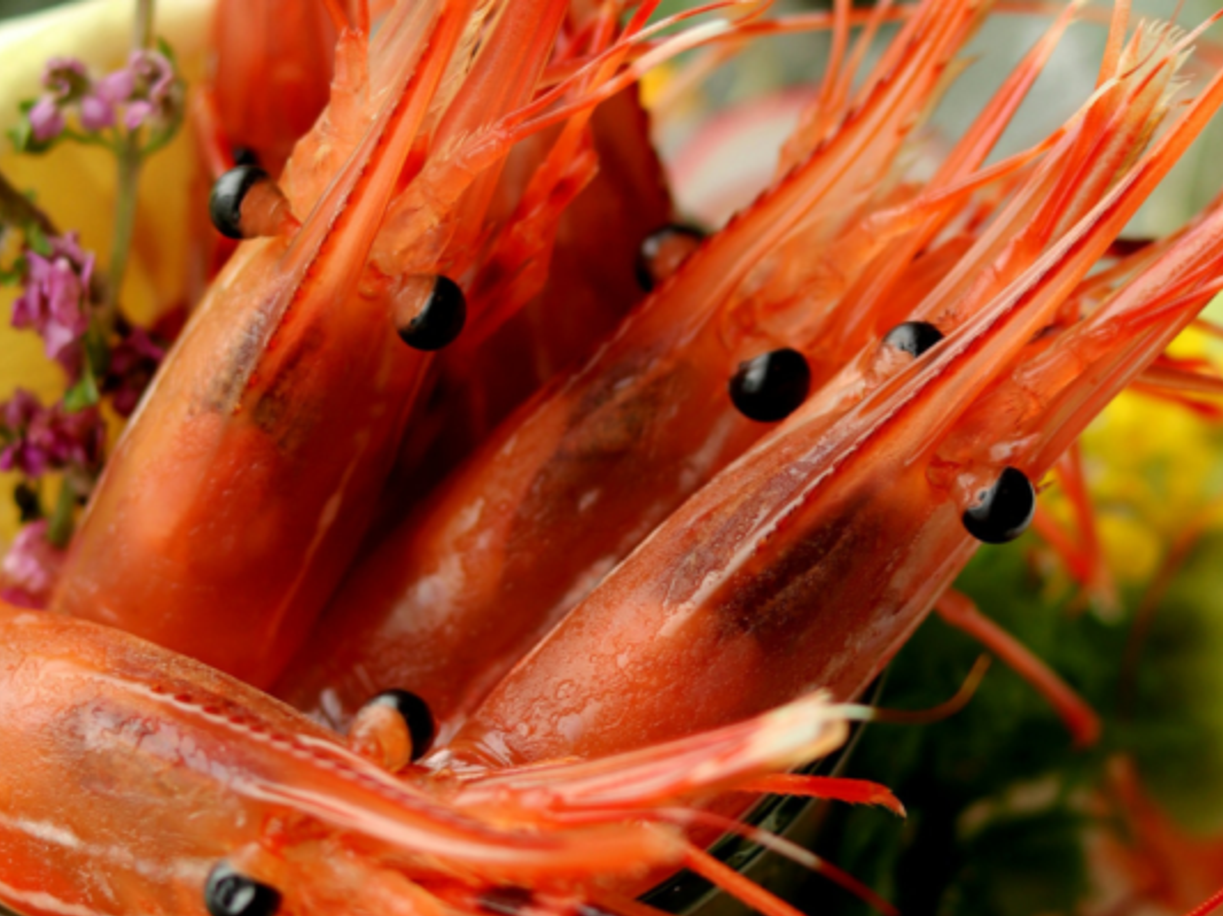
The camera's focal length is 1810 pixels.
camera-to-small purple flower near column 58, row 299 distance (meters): 0.154
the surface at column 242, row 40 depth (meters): 0.177
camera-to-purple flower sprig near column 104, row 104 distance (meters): 0.160
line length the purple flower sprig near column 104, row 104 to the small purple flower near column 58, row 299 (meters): 0.019
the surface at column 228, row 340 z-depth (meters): 0.142
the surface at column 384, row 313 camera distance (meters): 0.142
